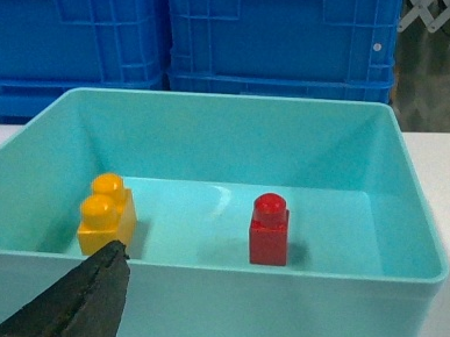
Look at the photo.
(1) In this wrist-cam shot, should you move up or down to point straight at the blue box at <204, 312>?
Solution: down
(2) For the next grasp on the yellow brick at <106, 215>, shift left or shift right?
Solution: left
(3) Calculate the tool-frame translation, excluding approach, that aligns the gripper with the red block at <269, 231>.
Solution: 2.3 cm left; 16.3 cm down
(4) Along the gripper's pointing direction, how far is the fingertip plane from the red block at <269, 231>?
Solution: 20.7 cm
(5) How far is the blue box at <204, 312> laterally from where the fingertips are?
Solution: 5.5 cm left
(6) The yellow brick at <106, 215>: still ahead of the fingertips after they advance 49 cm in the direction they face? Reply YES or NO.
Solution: NO
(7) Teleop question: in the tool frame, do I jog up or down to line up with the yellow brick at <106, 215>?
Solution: down
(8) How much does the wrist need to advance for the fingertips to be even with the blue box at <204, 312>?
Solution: 10.6 cm
